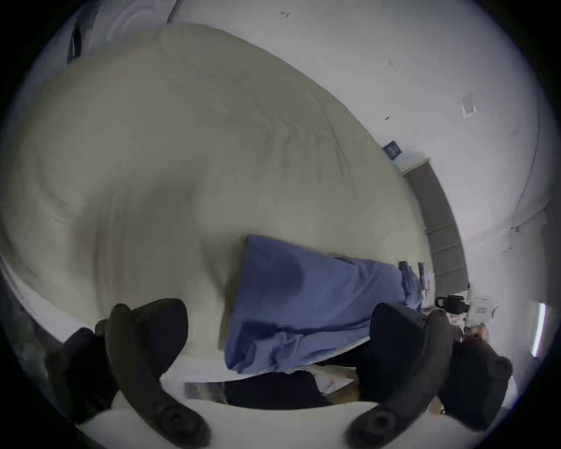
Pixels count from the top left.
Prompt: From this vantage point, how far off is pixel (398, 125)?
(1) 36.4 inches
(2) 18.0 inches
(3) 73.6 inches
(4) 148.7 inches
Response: (1)

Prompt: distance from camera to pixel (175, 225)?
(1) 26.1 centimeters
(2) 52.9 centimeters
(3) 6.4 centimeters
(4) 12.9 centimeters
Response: (4)

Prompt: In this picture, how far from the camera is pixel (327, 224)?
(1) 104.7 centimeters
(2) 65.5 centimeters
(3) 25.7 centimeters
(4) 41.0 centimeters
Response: (3)

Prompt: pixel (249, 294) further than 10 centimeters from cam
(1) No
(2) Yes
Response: (2)

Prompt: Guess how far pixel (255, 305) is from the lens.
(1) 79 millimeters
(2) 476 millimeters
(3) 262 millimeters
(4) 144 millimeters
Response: (4)

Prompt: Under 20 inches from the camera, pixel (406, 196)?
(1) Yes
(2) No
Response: (2)

